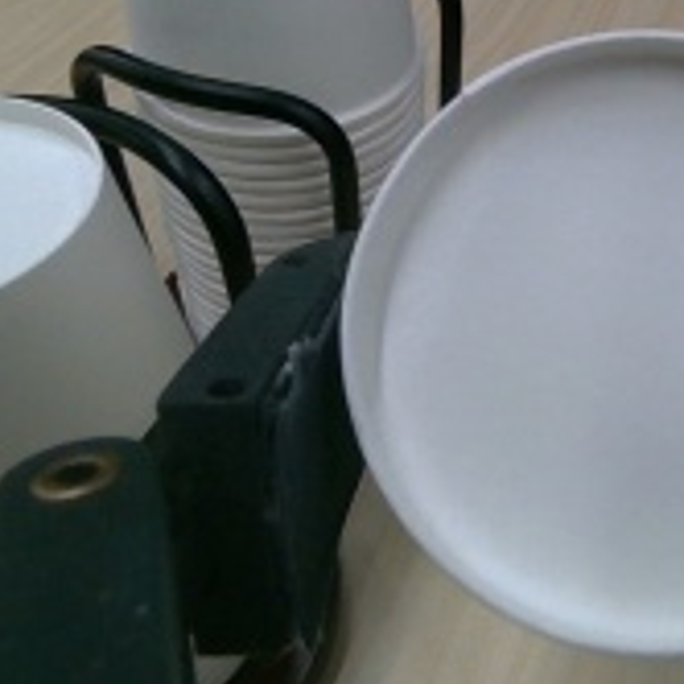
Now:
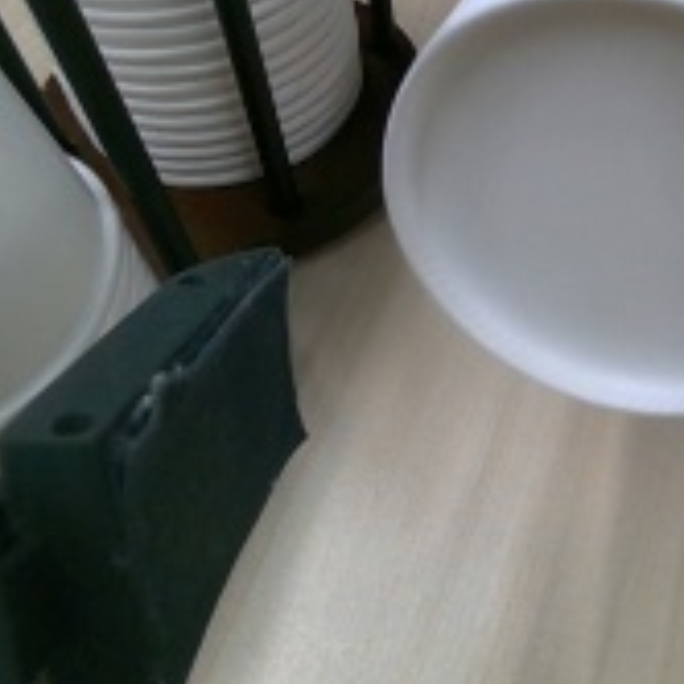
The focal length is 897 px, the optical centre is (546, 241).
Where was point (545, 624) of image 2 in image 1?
out of view
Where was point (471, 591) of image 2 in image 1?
out of view
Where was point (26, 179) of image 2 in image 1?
hidden
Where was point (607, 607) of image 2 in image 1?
out of view
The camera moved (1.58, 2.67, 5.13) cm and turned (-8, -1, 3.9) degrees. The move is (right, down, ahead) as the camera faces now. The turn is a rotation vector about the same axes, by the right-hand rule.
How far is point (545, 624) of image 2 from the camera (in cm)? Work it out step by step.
In image 1: out of view, so can't triangulate
Depth by eye ≈ 17.4 cm
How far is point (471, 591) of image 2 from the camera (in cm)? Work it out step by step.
In image 1: out of view, so can't triangulate
Depth by eye ≈ 17.7 cm
